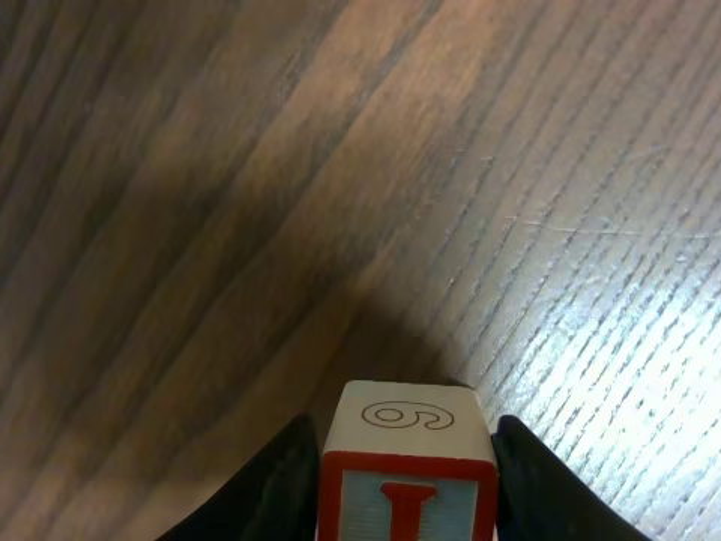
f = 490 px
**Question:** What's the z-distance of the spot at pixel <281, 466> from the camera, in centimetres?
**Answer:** 7.5

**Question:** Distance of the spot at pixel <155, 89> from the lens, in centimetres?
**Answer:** 10.5

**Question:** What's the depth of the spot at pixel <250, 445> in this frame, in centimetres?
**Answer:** 11.7

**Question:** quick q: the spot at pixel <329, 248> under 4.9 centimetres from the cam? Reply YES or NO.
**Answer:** NO.

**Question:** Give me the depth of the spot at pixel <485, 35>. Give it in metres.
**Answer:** 0.096

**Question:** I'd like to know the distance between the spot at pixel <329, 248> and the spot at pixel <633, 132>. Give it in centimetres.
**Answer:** 6.8

